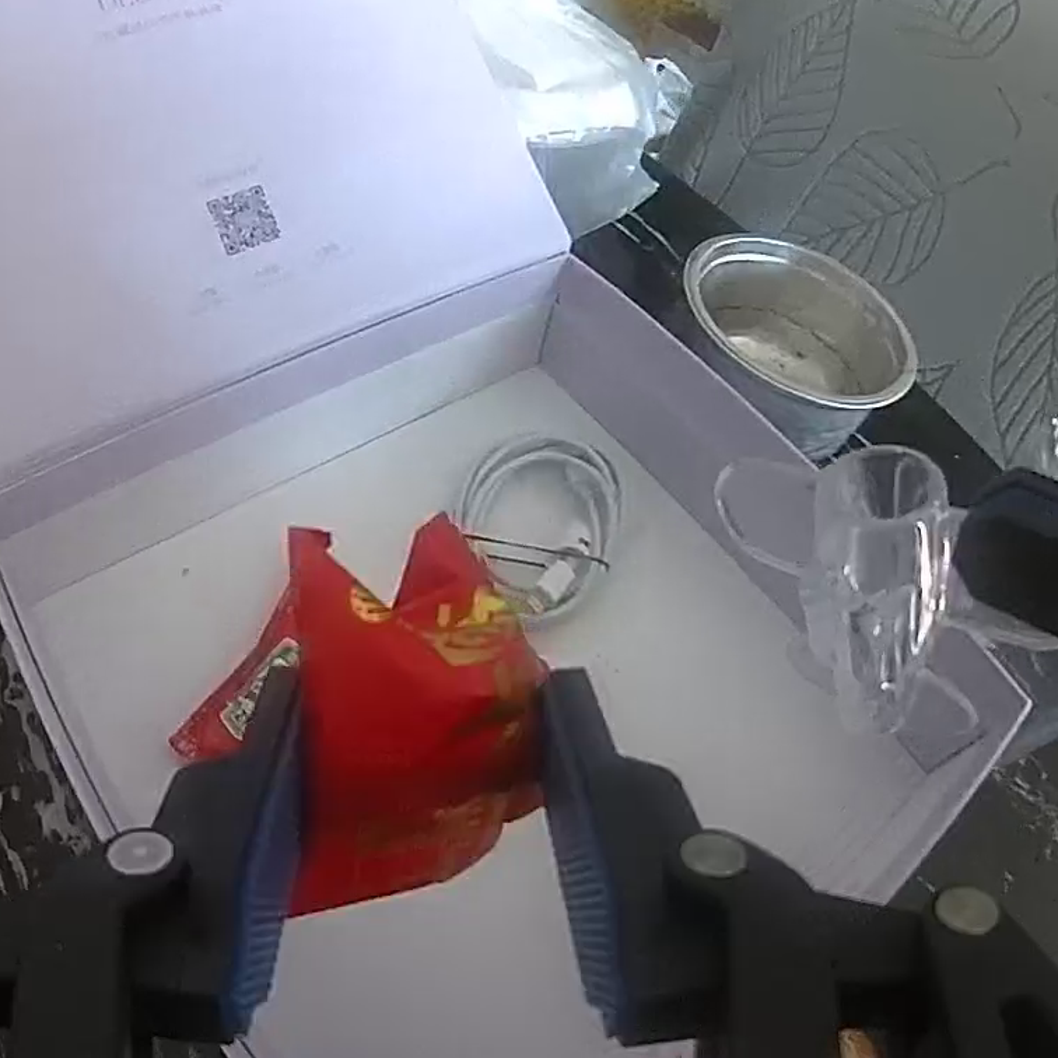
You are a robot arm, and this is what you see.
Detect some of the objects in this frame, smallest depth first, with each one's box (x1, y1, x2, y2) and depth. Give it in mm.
1. coiled white cable: [451, 434, 621, 628]; 268 mm
2. round metal bowl: [684, 235, 917, 453]; 352 mm

